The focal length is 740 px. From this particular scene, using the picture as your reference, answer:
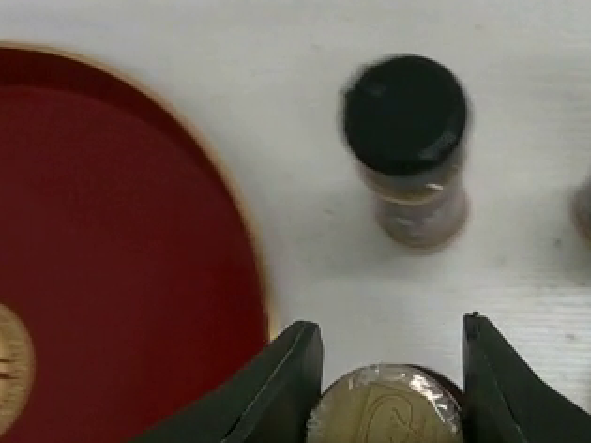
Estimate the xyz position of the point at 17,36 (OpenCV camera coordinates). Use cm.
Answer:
(-13.8, -9.3, 40.1)

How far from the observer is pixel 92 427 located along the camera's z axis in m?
0.326

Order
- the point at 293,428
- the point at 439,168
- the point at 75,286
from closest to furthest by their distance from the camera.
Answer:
the point at 293,428 < the point at 439,168 < the point at 75,286

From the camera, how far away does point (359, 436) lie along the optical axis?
11.6cm

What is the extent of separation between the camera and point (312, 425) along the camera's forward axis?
122 millimetres

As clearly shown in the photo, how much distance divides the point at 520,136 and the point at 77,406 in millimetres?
227

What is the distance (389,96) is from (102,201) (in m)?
0.176

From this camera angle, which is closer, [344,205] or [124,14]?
[344,205]

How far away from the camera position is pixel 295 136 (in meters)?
0.350

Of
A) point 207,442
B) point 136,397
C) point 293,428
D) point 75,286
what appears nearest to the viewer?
point 207,442

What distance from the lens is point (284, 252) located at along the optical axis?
1.095 ft

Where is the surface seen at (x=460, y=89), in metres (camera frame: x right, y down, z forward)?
(0.051, -0.041, 0.227)

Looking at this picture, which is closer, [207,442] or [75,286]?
[207,442]

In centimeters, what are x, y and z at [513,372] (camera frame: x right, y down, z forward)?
(3.2, 2.2, 10.5)

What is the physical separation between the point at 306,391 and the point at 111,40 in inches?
11.78

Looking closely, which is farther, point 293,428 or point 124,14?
point 124,14

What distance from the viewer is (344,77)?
0.353 m

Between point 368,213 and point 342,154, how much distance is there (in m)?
0.031

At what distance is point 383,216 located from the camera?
295 mm

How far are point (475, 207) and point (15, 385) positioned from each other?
21.5 cm

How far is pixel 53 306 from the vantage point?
347 mm

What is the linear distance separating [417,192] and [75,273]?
0.178 m

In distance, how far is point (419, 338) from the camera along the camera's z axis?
309mm
